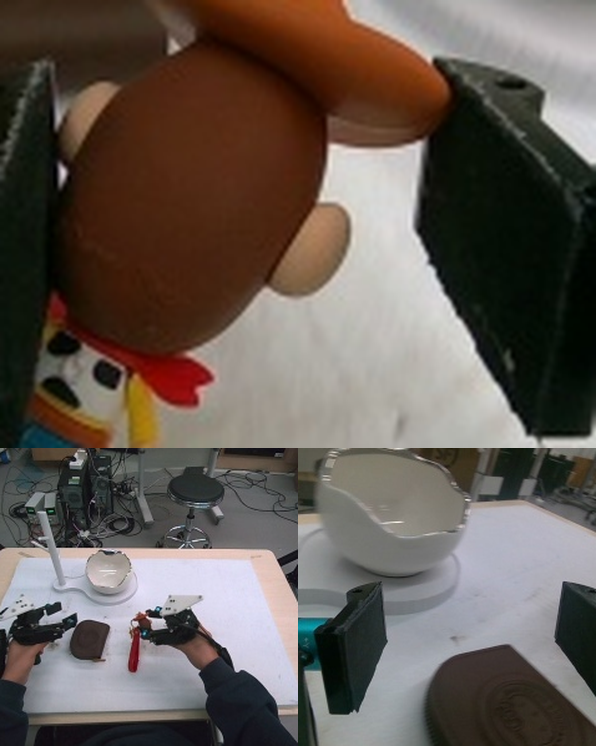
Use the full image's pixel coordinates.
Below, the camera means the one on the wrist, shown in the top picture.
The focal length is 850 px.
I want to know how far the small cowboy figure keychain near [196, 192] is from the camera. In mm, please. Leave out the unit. 92
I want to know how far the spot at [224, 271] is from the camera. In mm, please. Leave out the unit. 96
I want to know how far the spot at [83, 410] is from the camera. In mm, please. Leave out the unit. 104
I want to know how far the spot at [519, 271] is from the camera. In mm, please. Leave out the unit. 91
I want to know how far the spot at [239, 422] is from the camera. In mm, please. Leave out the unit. 185
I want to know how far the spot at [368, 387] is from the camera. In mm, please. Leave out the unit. 196
